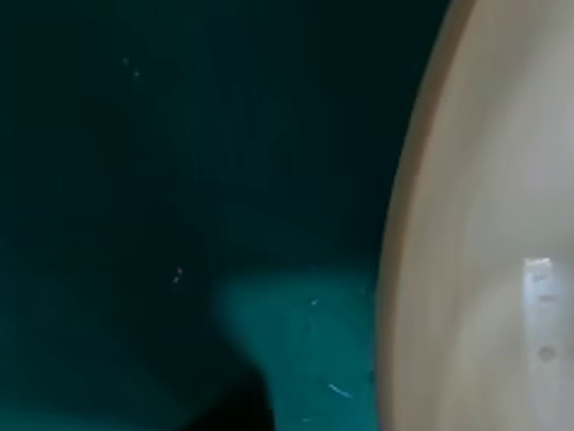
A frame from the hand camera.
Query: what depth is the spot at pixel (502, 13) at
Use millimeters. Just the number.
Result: 73
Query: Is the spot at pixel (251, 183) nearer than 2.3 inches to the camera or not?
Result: no
